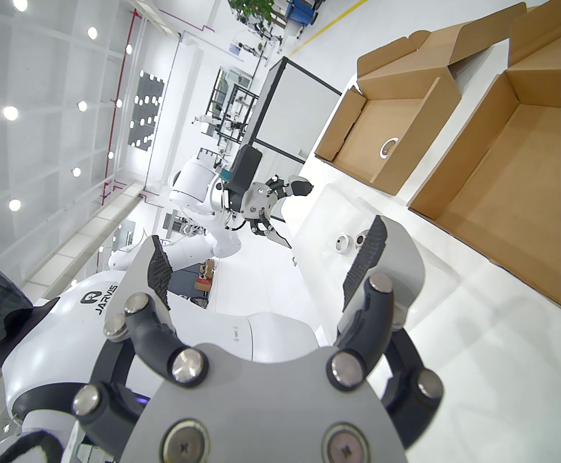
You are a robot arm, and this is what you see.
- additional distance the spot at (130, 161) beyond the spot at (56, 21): 3.16 m
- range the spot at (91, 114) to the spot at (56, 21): 1.86 m
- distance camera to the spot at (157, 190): 6.17 m
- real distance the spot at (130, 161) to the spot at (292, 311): 6.22 m
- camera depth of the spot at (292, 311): 2.02 m
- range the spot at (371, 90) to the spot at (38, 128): 5.07 m
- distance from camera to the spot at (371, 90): 0.55 m
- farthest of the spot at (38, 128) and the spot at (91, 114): the spot at (91, 114)
